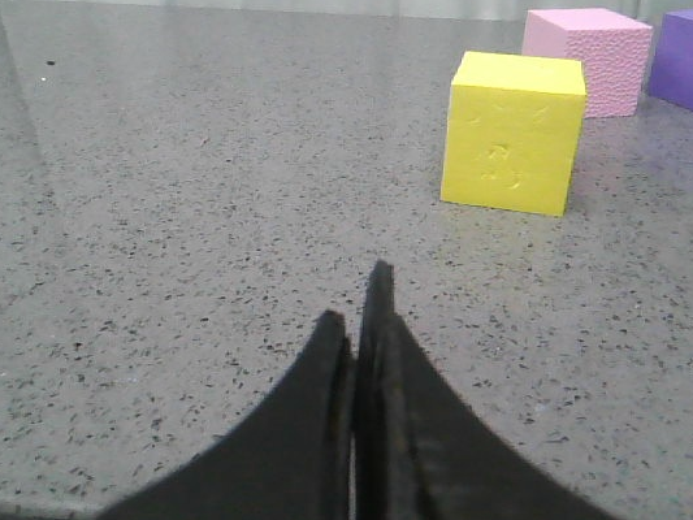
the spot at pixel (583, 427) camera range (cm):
19.5
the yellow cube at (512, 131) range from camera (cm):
29.1
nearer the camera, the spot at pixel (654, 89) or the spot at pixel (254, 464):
spot at pixel (254, 464)
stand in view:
no
